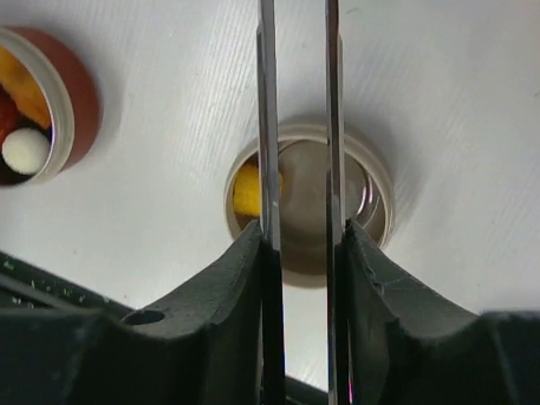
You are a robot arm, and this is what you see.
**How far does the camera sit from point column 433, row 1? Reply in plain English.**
The distance between the lens and point column 433, row 1 is 278 millimeters.

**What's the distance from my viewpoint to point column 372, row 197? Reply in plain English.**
Point column 372, row 197 is at a depth of 333 millimeters.

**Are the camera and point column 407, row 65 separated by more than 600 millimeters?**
no

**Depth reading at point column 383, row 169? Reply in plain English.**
The camera sees point column 383, row 169 at a depth of 296 millimeters.

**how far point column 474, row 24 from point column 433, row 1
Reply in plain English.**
Point column 474, row 24 and point column 433, row 1 sit about 30 millimeters from each other.

